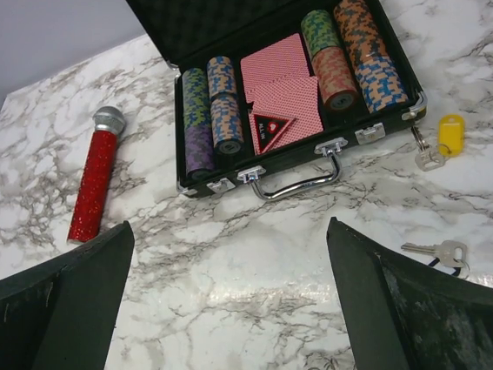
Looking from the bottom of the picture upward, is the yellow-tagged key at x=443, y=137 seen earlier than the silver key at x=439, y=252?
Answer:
No.
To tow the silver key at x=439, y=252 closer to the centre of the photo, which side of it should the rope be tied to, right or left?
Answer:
Left.
